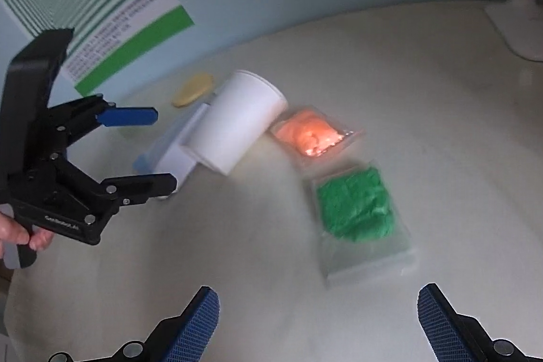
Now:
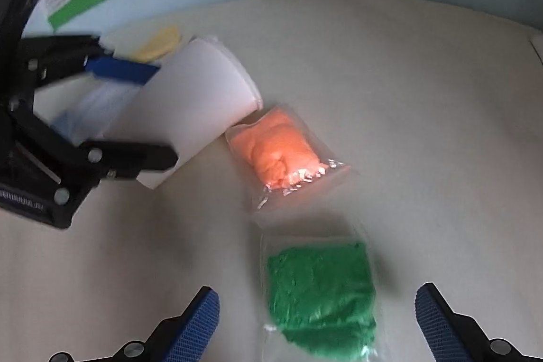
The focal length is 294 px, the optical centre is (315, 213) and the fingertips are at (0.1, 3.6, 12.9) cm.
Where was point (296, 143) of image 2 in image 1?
[320, 125]
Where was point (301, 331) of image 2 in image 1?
[346, 228]
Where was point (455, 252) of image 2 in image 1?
[439, 164]
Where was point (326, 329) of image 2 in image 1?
[361, 221]
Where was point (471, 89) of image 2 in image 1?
[435, 63]
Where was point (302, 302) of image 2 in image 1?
[343, 208]
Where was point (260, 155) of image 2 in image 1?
[299, 136]
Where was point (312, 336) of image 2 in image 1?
[353, 229]
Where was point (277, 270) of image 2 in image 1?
[324, 194]
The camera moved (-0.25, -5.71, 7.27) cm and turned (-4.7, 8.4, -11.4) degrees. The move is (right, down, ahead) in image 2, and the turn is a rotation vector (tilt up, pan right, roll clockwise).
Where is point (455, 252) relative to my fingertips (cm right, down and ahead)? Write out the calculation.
Match in image 1: (439, 164)
Lens distortion: too large to triangulate
Depth by eye ≈ 13.5 cm
Right of the camera ≈ 7.0 cm
Down from the camera ≈ 1.9 cm
Offset = (right, down, depth) − fingertips = (7.0, 1.9, 13.5) − (0.1, 3.6, 12.9) = (6.9, -1.7, 0.6) cm
Is that point where the fingertips would close? no
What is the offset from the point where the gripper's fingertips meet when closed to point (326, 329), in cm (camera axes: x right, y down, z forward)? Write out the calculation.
Match in image 1: (361, 221)
Lens distortion: small
With the camera's turn undone = (361, 221) rotated by (4.7, -8.4, 11.4) degrees = (318, 202)
Parallax in y = 202 − 329 = -127 px
Pixels from centre = 202 − 213 = -11 px
Depth = (focal length × move down − pixels from centre × move ahead) / parallax = (294 × (-5.71) − (-11) × 7.27) / (-127) = (-1678.74 − (-79.97)) / (-127) = -1598.77 / (-127) = 12.6 cm
Right of the camera ≈ 0.5 cm
Down from the camera ≈ 5.3 cm
Offset = (right, down, depth) − fingertips = (0.5, 5.3, 12.6) − (0.1, 3.6, 12.9) = (0.4, 1.7, -0.3) cm
Is that point where the fingertips would close? maybe
